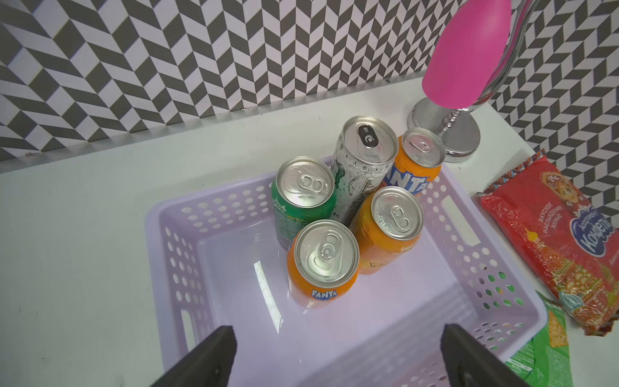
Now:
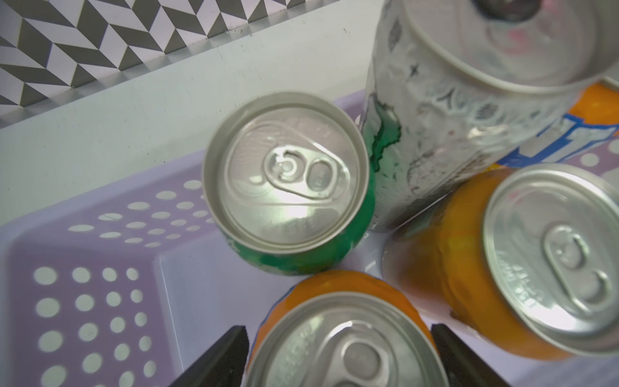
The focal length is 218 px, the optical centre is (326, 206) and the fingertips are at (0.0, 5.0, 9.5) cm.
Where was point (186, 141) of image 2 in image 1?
[217, 174]
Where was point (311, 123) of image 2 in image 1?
[313, 167]
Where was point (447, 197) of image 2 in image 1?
[363, 199]
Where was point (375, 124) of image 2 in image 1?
[336, 169]
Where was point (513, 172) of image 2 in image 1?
[379, 189]
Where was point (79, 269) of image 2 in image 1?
[175, 233]
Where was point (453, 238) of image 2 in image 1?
[365, 212]
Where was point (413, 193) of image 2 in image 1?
[351, 196]
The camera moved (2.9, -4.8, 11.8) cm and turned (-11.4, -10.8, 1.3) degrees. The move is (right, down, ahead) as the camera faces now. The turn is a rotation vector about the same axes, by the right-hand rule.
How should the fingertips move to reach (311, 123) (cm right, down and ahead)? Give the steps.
Match in image 1: (313, 167)
Lens distortion: small
Corrected for the turn = (313, 167) rotated by (11.4, 10.8, -1.3) degrees = (353, 119)
Shift in x = 353 - 311 = 42 px
Pixels from centre = 353 - 326 = 27 px
Depth = (focal length * move right - pixels from centre * move ahead) / shift = (218 * 2.9 - 27 * 11.8) / 42 = (632.2 - 318.6) / 42 = 313.6 / 42 = 7.5 cm
Right of the camera = (x - centre x) * depth / focal length = (311 - 326) * 7.5 / 218 = -0.5 cm
Down from the camera = (y - centre y) * depth / focal length = (123 - 206) * 7.5 / 218 = -2.9 cm
Offset = (right, down, depth) - fingertips = (-0.5, -2.9, 7.5) - (0.0, 5.0, 9.5) = (-0.5, -7.9, -2.0) cm
Would closing now pinch that exact spot? no
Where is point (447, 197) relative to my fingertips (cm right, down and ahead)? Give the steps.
Match in image 1: (363, 199)
Lens distortion: small
Corrected for the turn = (363, 199) rotated by (11.4, 10.8, -1.3) degrees = (408, 152)
Shift in y = 152 - 197 = -45 px
Pixels from centre = 152 - 206 = -54 px
Depth = (focal length * move down - pixels from centre * move ahead) / shift = (218 * (-4.8) - (-54) * 11.8) / (-45) = (-1046.4 - (-637.2)) / (-45) = -409.2 / (-45) = 9.1 cm
Right of the camera = (x - centre x) * depth / focal length = (447 - 326) * 9.1 / 218 = 5.1 cm
Down from the camera = (y - centre y) * depth / focal length = (197 - 206) * 9.1 / 218 = -0.4 cm
Offset = (right, down, depth) - fingertips = (5.1, -0.4, 9.1) - (0.0, 5.0, 9.5) = (5.1, -5.4, -0.4) cm
Would closing now pinch that exact spot? no
